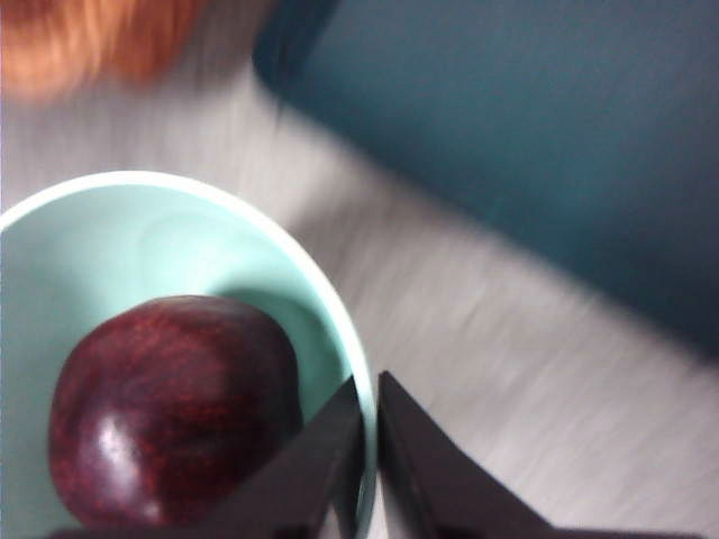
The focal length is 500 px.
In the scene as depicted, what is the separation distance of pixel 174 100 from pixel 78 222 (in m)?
0.13

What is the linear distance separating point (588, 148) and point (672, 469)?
0.12 meters

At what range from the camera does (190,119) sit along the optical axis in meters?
0.24

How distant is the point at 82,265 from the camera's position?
0.459 ft

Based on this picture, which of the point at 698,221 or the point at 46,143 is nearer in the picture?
the point at 698,221

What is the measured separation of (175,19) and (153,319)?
0.569 feet

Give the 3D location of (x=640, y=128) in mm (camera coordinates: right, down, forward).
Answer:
(102, -52, 190)

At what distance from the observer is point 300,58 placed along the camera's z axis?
0.23 metres

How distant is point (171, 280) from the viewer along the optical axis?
153mm

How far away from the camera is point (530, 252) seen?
0.627 feet

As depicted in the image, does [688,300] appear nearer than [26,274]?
No

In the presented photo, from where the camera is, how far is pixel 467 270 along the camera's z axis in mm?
199

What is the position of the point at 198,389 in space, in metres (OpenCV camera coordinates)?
(-0.037, 0.026, 0.109)

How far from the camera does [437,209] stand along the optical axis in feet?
0.67

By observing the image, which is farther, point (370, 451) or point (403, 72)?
point (403, 72)

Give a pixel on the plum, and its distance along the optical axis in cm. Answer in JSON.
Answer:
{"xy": [174, 410], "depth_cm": 10.6}

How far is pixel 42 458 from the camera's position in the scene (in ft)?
0.48

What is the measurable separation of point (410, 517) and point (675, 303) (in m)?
0.14
